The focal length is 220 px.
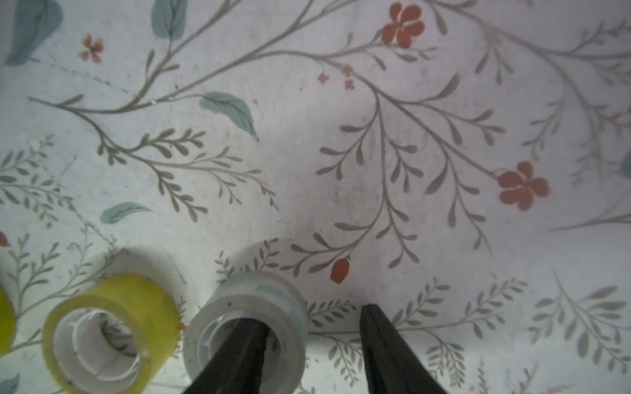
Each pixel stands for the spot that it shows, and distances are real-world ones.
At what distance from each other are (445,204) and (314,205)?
5.4cm

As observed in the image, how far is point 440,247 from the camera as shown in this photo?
3.67 inches

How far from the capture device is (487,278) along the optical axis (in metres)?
0.094

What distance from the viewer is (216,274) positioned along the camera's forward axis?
0.100 m

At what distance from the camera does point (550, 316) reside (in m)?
0.094

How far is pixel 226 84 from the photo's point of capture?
90 millimetres

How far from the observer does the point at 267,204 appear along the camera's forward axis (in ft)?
0.311

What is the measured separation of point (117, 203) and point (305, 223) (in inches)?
3.31

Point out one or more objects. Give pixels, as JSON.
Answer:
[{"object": "clear transparent tape", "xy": [252, 300]}, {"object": "yellow roll", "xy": [108, 320]}]

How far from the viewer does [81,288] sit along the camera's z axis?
0.104 meters

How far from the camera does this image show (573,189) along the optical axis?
3.47 inches

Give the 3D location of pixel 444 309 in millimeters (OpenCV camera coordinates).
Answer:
(58, 47, 96)

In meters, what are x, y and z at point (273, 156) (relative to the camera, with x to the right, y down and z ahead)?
(-0.016, -0.014, 0.092)

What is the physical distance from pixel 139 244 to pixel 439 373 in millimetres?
146

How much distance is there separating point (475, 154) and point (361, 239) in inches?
2.18
